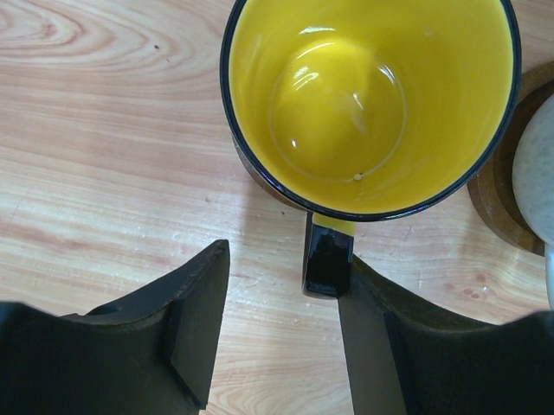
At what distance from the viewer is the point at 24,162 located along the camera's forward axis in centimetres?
19.9

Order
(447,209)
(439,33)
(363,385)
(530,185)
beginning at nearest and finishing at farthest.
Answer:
(363,385) → (439,33) → (530,185) → (447,209)

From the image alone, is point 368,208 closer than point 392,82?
Yes

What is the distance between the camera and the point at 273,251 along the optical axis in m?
0.201

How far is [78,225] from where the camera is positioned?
202mm

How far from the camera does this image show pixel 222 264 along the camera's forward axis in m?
0.132

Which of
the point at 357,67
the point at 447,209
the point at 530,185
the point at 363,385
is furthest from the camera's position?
the point at 447,209

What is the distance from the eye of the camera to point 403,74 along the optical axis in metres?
0.157

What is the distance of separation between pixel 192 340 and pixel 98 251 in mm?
144

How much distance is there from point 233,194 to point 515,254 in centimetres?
17.0

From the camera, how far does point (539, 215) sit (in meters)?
0.150

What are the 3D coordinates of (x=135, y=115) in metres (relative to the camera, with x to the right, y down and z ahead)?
(-0.085, -0.055, 0.194)

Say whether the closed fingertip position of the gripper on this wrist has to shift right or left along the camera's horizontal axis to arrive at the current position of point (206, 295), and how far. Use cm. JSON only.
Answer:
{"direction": "left", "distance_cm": 2.3}

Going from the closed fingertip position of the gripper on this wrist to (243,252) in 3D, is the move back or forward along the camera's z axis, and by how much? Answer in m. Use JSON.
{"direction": "forward", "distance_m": 0.053}

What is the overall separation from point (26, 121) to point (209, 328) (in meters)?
0.178

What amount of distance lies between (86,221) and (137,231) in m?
0.031

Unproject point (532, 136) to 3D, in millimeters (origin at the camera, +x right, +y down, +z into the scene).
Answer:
(114, -34, 152)

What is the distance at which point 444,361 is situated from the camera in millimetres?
50

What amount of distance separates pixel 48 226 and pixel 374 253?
0.197 metres

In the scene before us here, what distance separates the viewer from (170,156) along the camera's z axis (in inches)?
7.72

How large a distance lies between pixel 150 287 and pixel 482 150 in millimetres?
105

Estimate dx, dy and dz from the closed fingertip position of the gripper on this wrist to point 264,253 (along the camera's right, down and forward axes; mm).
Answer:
(-10, 7, 52)

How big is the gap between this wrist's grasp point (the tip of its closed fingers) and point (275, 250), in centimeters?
5.2

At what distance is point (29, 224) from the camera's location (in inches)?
7.99

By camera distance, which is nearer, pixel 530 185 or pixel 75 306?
pixel 530 185

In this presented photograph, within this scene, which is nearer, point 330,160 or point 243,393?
point 330,160

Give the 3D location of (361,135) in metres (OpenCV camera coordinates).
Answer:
(0.043, -0.041, 0.182)
